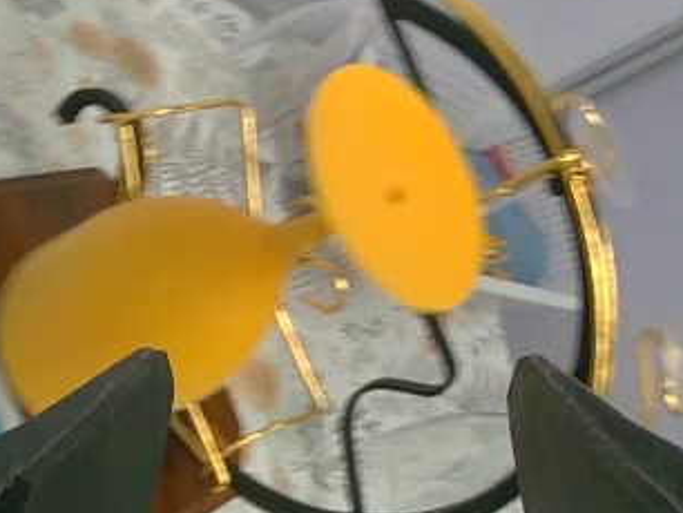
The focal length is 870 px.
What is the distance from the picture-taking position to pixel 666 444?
0.101 meters

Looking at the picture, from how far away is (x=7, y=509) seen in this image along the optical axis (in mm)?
85

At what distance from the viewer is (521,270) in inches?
30.92

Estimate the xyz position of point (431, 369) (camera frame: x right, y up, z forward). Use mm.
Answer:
(80, -99, 763)

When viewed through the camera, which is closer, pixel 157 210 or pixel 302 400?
pixel 157 210

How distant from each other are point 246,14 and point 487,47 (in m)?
0.453

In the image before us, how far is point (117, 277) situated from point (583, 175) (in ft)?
0.585

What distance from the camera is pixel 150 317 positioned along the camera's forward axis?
30.5cm

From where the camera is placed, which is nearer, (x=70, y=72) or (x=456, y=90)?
(x=70, y=72)

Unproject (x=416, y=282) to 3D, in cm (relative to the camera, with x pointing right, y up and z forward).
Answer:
(2.2, -0.7, 25.2)

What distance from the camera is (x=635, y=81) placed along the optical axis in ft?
3.097

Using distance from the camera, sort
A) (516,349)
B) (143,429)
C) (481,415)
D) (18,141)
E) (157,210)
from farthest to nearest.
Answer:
1. (516,349)
2. (481,415)
3. (18,141)
4. (157,210)
5. (143,429)

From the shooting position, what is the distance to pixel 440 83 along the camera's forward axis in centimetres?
85.6

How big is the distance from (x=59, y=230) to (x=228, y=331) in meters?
0.215

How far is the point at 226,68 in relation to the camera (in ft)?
2.276

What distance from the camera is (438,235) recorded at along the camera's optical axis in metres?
0.265

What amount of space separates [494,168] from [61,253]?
25.60 inches

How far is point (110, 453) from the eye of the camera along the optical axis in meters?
0.119

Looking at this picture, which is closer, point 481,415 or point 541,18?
point 481,415

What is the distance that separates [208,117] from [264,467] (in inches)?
10.32

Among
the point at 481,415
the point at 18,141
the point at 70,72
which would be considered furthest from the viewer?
the point at 481,415

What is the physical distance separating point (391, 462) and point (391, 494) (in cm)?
2.5

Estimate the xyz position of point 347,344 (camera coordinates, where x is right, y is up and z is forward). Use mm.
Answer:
(4, -69, 680)
